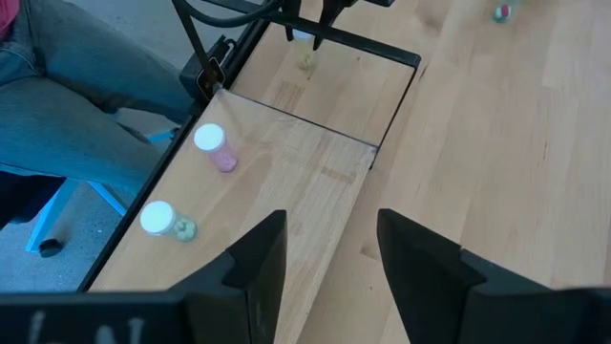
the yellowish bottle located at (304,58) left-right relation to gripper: left
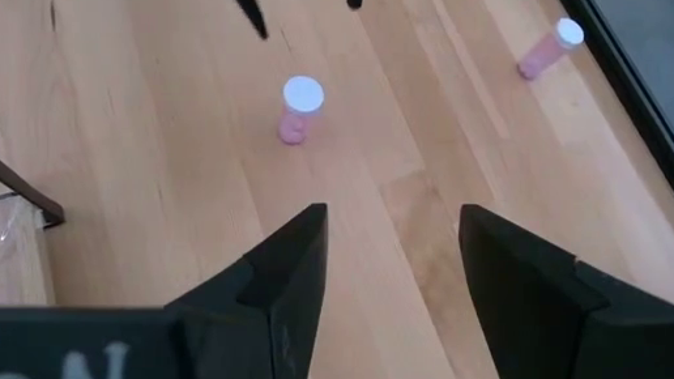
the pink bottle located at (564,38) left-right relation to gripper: right
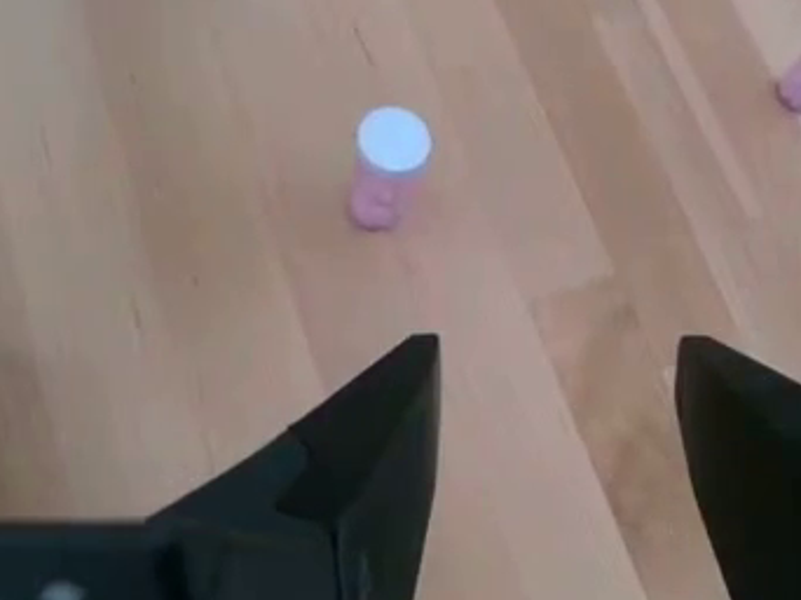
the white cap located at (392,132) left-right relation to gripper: left
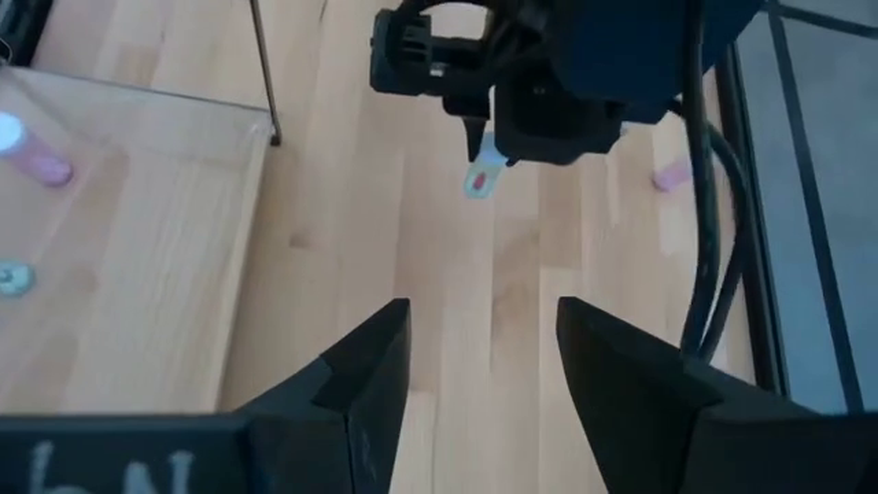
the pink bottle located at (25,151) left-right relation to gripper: left
